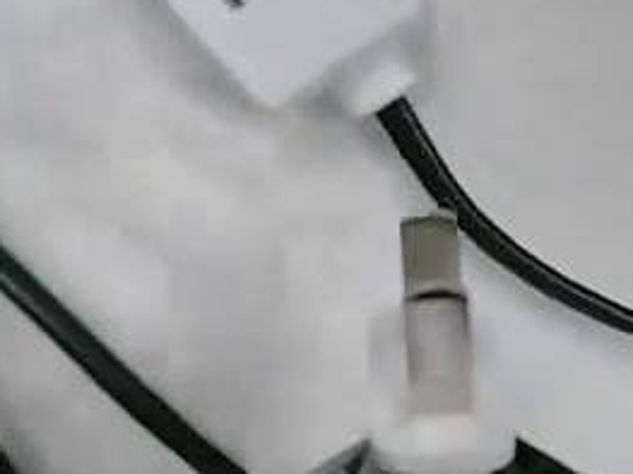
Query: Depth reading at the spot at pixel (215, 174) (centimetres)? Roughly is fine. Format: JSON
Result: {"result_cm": 17}
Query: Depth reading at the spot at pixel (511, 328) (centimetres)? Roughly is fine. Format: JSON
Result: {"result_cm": 18}
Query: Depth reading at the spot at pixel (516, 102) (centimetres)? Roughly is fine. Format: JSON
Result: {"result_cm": 16}
